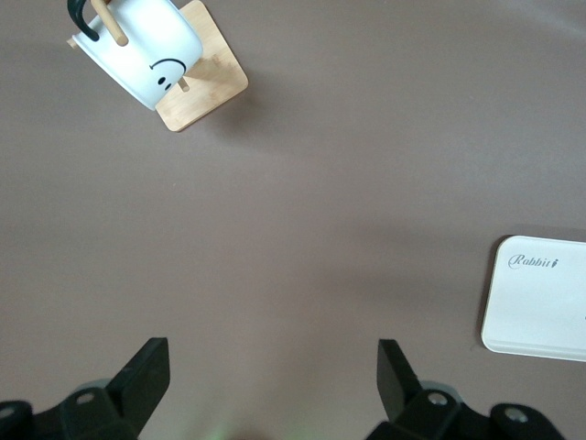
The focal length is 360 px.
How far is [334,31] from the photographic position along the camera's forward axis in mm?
593

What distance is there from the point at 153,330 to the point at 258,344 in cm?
20.3

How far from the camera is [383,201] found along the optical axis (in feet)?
2.073

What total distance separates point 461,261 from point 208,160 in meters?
0.490

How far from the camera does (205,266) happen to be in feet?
2.147

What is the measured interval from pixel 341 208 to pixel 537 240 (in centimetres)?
35.5

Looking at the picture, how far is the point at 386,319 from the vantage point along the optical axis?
662mm

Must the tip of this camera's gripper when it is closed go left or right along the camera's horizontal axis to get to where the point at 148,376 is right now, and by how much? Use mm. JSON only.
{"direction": "left", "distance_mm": 44}

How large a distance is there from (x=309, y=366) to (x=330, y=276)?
7.14 inches

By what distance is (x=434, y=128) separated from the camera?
613mm

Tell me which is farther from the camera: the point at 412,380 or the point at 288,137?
the point at 288,137

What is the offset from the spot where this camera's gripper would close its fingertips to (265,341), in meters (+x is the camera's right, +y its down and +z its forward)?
(-0.048, 0.161, 0.508)

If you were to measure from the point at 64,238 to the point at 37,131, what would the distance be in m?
0.196

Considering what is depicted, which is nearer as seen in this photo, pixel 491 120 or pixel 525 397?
pixel 491 120

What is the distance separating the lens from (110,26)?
281 millimetres

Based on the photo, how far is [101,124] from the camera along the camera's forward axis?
62.2 centimetres

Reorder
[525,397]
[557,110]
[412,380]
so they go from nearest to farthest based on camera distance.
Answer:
[412,380]
[557,110]
[525,397]

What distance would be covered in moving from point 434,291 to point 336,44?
0.469 m

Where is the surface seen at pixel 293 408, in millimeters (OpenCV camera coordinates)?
(-5, 361, 691)

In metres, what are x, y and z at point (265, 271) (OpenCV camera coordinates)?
(-0.057, 0.088, 0.654)

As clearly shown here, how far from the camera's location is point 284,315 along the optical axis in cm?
66.5

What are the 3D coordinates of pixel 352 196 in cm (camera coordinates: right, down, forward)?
(10.0, -4.8, 63.2)

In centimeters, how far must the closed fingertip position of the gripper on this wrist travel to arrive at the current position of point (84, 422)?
8.5

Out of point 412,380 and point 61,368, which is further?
point 61,368

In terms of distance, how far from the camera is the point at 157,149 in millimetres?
627

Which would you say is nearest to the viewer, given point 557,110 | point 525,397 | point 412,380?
point 412,380

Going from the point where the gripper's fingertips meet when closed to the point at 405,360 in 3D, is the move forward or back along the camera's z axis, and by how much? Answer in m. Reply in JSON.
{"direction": "back", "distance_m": 0.033}
